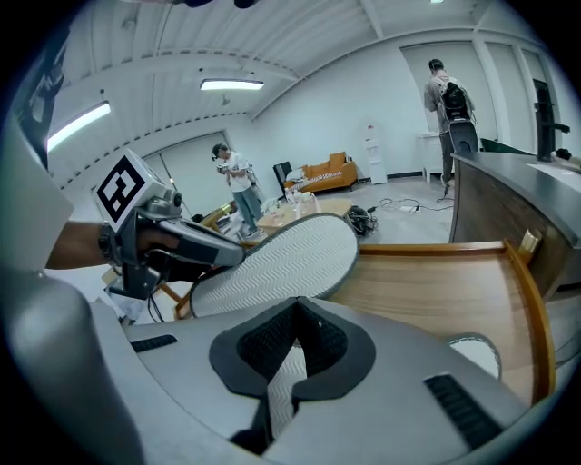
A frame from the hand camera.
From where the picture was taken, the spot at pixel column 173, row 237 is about 0.4 ft away.
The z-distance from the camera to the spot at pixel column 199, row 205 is 9.2 ft.
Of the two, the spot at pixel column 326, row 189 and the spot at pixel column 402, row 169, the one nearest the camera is the spot at pixel column 402, row 169.
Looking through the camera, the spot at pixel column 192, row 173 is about 8.5 ft away.
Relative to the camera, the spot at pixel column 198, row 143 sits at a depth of 8.3 ft.
